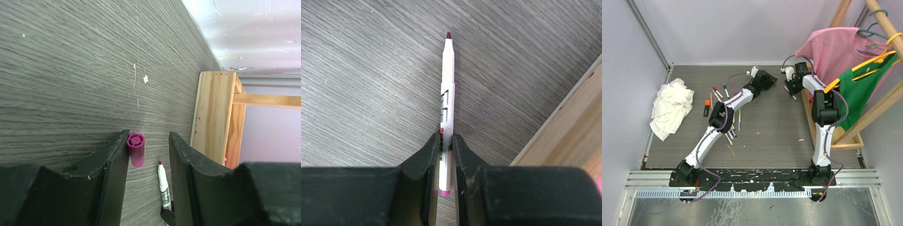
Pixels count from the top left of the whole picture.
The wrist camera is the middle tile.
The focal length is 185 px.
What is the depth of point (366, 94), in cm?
13.5
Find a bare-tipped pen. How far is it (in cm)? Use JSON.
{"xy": [448, 80], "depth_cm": 12.9}
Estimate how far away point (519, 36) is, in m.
0.126
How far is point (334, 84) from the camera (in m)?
0.131
